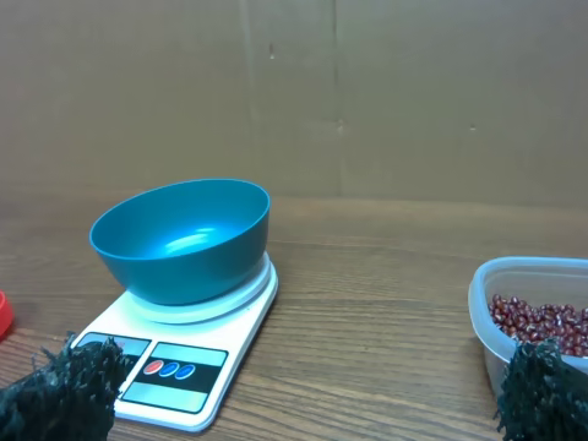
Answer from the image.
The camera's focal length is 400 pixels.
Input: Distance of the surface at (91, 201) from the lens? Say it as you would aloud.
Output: seventy-three centimetres
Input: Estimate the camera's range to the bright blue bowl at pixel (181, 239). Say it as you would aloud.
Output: forty-six centimetres
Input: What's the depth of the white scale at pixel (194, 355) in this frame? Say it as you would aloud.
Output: thirty-three centimetres
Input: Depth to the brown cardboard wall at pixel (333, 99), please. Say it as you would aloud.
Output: fifty-nine centimetres
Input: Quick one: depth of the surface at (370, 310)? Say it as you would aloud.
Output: thirty-nine centimetres
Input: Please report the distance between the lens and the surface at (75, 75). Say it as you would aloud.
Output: seventy-two centimetres
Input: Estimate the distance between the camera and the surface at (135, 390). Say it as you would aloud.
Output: thirty-one centimetres
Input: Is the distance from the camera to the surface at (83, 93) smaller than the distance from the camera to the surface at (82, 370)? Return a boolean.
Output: false
